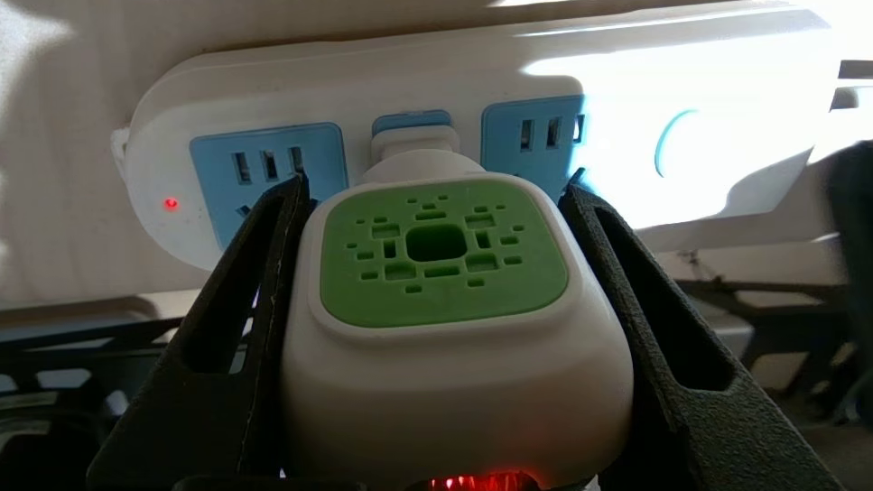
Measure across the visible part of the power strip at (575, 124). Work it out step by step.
Actual span ≈ 18.6 cm
Opposite edges: (123, 169), (830, 100)
Span in the image = √((830 - 123)² + (169 - 100)²) = 710 px
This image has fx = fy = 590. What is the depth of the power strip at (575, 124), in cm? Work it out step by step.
Depth = focal length · actual span / span in the image = 590 · 18.6 / 710 = 15.5 cm
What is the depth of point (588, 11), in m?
0.17
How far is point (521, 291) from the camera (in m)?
0.08
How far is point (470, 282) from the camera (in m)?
0.08
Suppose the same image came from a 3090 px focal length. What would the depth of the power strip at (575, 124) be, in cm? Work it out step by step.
Depth = focal length · actual span / span in the image = 3090 · 18.6 / 710 = 80.9 cm
